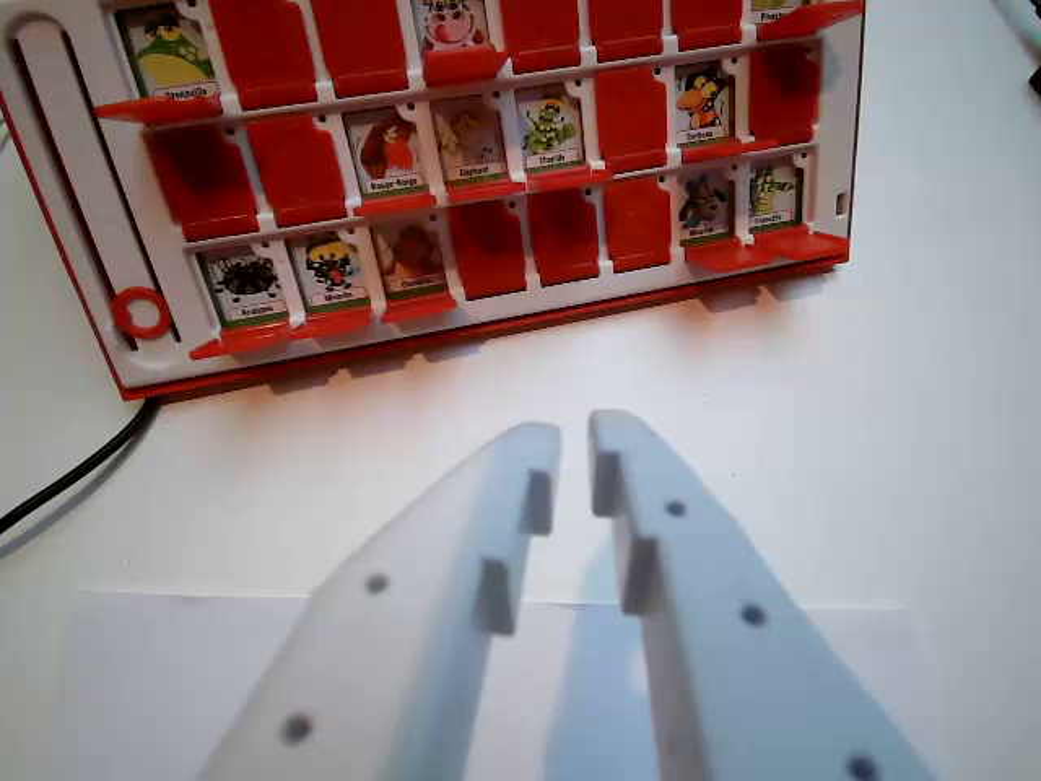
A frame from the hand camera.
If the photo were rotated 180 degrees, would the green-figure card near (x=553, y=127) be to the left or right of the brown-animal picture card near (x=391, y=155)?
left

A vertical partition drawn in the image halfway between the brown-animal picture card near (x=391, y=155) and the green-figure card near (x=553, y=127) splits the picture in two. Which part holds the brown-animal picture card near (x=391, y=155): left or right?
left

